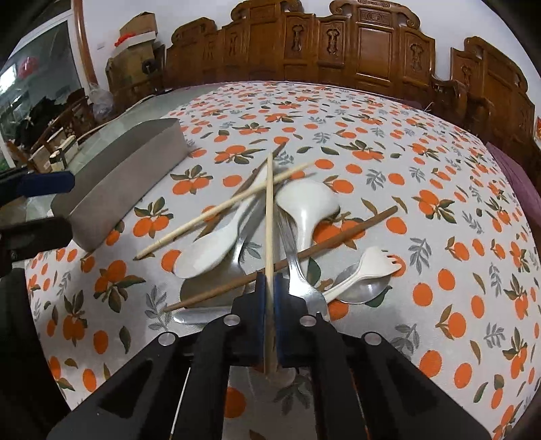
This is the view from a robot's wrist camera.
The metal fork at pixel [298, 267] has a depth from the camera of 13.2 centimeters.
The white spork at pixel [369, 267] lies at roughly 11.9 centimeters from the camera.
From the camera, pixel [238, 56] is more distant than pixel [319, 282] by 93.4 centimeters.
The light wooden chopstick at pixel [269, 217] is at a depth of 15.3 centimeters.
